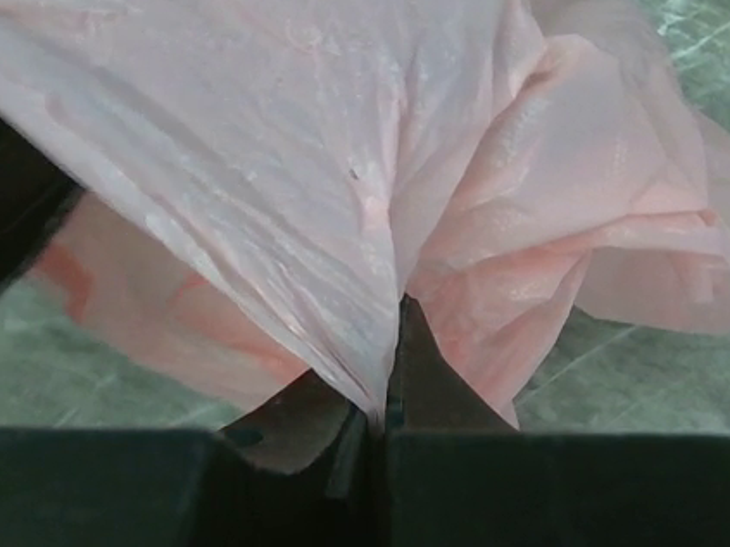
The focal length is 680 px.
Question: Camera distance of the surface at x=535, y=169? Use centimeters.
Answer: about 16.6 cm

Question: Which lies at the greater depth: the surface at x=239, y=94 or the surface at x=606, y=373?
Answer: the surface at x=606, y=373

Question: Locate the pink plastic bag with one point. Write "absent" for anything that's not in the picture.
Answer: x=285, y=78

